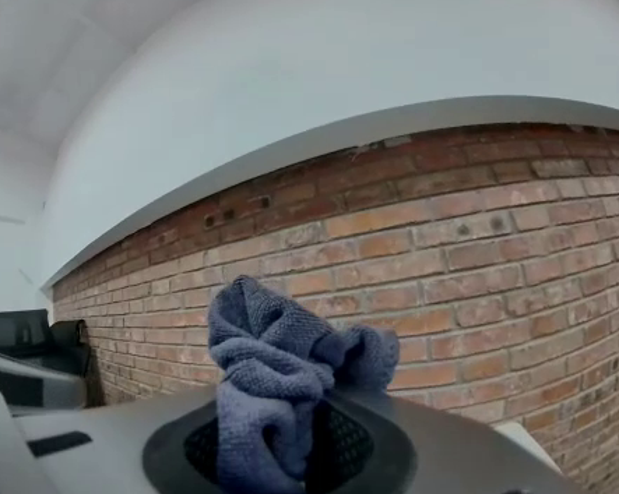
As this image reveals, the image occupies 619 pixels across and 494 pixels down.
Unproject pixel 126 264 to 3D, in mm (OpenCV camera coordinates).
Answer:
(-811, 59, 737)

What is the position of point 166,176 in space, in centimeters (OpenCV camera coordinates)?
(-39.8, -21.2, 51.3)

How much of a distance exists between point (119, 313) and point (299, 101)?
108.6 cm

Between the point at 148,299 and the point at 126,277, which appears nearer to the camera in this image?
the point at 148,299

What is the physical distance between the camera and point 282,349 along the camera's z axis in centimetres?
7.5

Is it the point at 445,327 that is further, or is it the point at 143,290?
the point at 143,290

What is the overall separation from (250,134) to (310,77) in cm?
19.9

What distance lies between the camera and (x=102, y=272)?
32.04 inches

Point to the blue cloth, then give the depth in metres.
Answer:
[281, 349], 0.075 metres

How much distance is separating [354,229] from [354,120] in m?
0.228

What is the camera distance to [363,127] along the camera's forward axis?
0.413 m

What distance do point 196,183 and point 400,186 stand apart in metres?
0.499

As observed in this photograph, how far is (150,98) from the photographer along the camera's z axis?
0.676m

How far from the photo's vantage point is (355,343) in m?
0.092

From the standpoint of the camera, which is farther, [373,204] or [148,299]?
[148,299]

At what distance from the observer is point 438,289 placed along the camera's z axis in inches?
16.02

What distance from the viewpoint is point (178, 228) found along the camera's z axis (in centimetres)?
65.6

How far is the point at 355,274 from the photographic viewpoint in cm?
46.3
